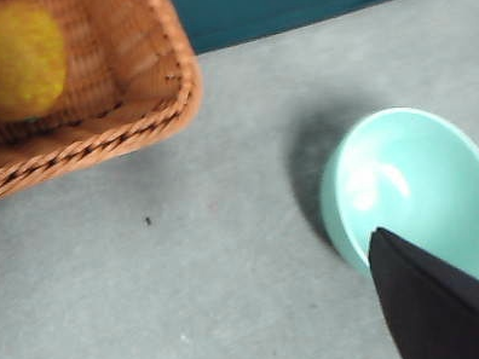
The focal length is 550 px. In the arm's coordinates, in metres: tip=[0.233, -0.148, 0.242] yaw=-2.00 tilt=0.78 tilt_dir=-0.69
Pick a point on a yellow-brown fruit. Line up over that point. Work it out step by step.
Yellow-brown fruit: pixel (17, 59)
Spot straight below the gripper: (78, 304)
Gap right in the picture: about -0.046 m
Gap up in the picture: about 0.123 m
Picture right, in the arm's axes = (cos(yaw), sin(yaw)) = (cos(-2.00), sin(-2.00)) = (-0.416, -0.909)
Picture up, in the arm's axes = (-sin(yaw), cos(yaw)) = (0.909, -0.416)
Move = gap right * picture right + gap up * picture up = -0.046 * (-0.416, -0.909) + 0.123 * (0.909, -0.416) = (0.131, -0.009) m
New position = tip + move = (0.233, -0.148) + (0.131, -0.009) = (0.364, -0.157) m
Distance to move = sqrt(0.131^2 + (-0.009)^2) = 0.131 m
Lined up before the move (within 0.02 m)? 0.131 >= 0.02, so no
